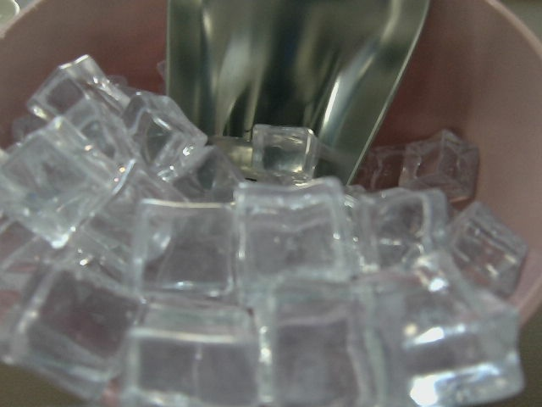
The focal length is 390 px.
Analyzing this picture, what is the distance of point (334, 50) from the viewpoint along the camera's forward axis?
0.176m

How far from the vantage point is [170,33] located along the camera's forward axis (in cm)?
17.4

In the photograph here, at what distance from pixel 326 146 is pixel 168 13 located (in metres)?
0.091

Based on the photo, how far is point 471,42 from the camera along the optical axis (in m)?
0.156

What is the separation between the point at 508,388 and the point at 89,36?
202mm

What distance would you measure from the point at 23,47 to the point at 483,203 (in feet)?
0.633

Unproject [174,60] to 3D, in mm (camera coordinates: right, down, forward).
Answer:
(-43, -64, 173)

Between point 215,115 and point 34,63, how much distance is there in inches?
3.06

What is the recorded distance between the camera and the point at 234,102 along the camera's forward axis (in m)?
0.181

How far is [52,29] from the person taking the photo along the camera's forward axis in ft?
0.540

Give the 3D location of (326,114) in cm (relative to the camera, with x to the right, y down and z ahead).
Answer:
(2.5, -4.1, 17.8)

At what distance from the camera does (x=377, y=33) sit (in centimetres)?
17.1

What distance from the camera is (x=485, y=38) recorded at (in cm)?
15.1

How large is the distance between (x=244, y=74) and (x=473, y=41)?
0.315ft

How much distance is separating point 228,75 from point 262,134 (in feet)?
0.103

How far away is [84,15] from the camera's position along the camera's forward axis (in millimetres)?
170

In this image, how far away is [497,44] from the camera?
14.8 cm

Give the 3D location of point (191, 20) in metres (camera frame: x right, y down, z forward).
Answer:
(-0.035, -0.082, 0.174)
